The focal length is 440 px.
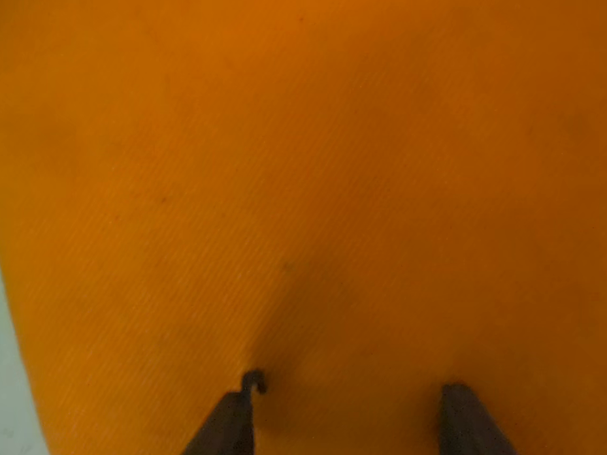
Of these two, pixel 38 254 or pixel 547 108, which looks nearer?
pixel 547 108

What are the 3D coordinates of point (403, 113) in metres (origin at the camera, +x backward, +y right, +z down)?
(-0.087, 0.021, -0.022)

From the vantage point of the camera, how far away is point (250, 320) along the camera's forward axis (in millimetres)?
97

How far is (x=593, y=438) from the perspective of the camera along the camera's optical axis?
0.280 feet

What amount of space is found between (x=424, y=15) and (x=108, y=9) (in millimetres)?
72

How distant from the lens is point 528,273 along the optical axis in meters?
0.085

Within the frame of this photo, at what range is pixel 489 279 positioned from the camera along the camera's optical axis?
86 millimetres

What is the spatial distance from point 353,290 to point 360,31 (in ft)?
0.164

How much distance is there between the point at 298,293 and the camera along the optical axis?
9.5cm

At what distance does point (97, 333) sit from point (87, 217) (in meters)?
0.025

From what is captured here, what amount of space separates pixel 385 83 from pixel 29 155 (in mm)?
86

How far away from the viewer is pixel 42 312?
0.381ft

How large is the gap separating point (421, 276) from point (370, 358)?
0.019 metres

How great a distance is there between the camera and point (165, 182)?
101mm

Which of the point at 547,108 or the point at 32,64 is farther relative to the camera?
the point at 32,64

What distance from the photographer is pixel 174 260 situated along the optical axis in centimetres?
10.1

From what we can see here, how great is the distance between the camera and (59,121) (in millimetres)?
107

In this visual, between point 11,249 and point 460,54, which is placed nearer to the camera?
point 460,54

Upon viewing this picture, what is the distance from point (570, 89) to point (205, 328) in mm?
87

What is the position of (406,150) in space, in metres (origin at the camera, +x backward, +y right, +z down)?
(-0.087, 0.021, -0.015)

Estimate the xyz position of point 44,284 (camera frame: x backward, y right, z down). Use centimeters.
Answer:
(-11.5, -6.2, 1.2)
